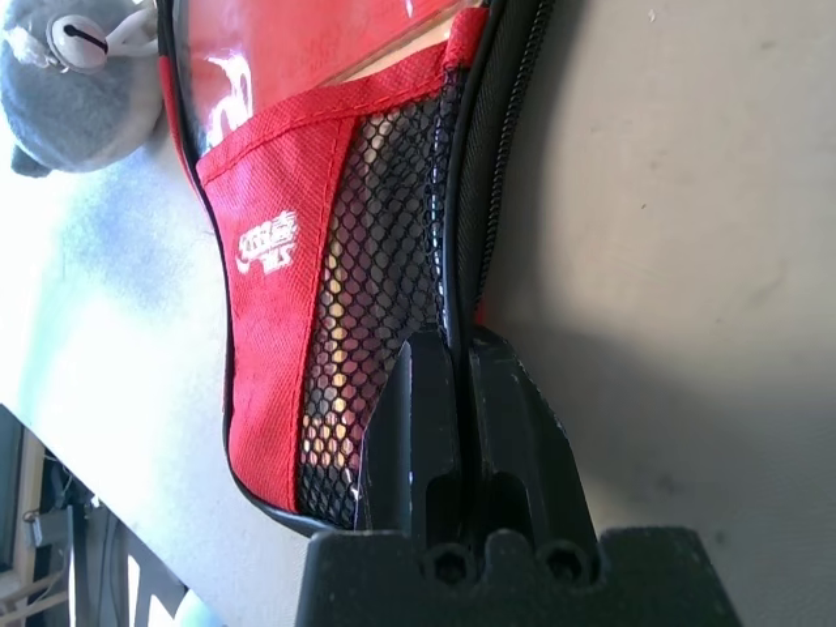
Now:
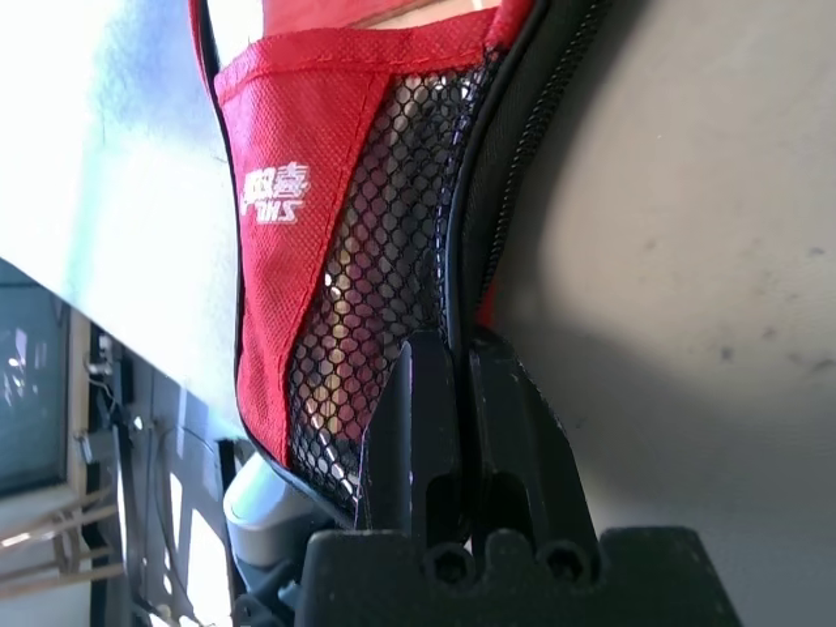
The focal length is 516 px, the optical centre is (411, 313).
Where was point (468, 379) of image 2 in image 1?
on the gripper
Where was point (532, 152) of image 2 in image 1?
moved
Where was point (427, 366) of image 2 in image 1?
on the gripper
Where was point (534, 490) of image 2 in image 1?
on the gripper
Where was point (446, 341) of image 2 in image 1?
on the gripper
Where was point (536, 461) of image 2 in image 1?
on the gripper
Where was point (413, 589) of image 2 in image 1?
on the gripper
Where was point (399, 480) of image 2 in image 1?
on the gripper
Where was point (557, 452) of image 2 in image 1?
on the gripper
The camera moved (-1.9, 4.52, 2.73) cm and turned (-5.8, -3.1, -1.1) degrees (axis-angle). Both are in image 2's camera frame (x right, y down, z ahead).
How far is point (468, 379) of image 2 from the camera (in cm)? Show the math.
In image 1: it moves with the camera, so can't triangulate
Depth ≈ 10.1 cm
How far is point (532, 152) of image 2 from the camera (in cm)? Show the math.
In image 1: it moved, so can't triangulate
Depth ≈ 11.0 cm
